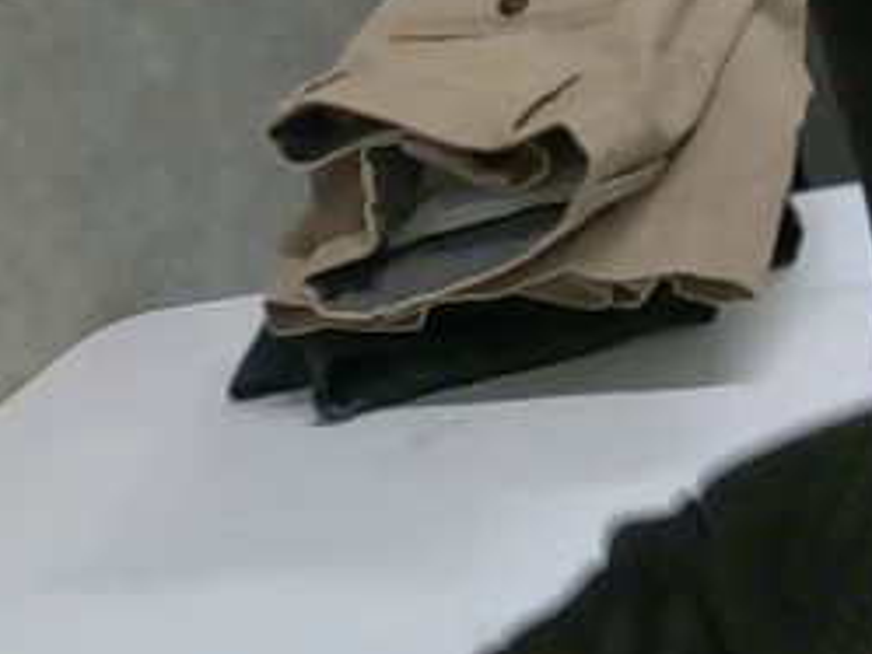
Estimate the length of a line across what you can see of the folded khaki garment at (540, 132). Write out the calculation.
Physical size ≈ 23.7 cm
Endpoints: (276, 153), (807, 111)
Size in the image = √((807 - 276)² + (153 - 111)²) = 533 px
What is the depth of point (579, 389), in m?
0.613
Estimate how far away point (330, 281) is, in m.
0.651
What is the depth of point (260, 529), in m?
0.603
